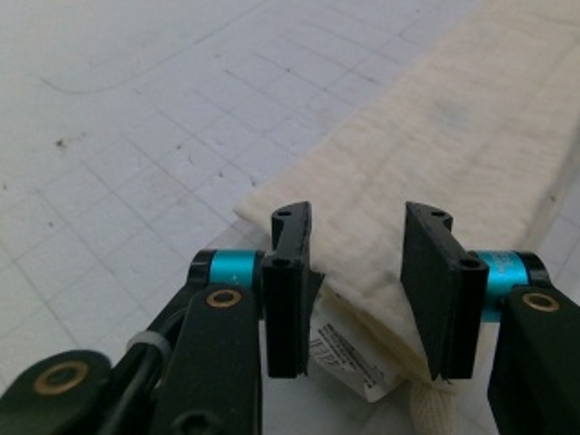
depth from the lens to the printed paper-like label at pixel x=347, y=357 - 4.2 in
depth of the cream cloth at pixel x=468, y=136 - 5.6 in
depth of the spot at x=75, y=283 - 5.3 in
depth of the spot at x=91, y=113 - 7.4 in
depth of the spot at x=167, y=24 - 8.9 in
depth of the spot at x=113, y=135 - 7.0 in
